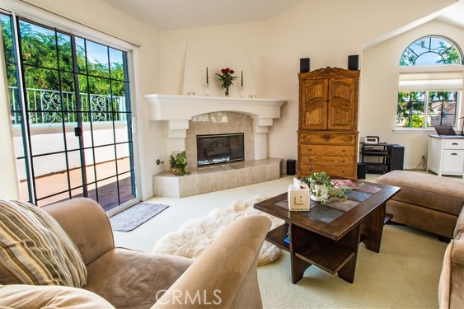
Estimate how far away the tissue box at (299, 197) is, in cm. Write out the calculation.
Opposite edges: (303, 184), (303, 211)
True span ≈ 19.7 cm
Span in the image = 211 − 184 = 27 px
Focal length ≈ 220 px
Depth = focal length × true span ÷ span in the image = 220 × 19.7 ÷ 27 = 160.5 cm
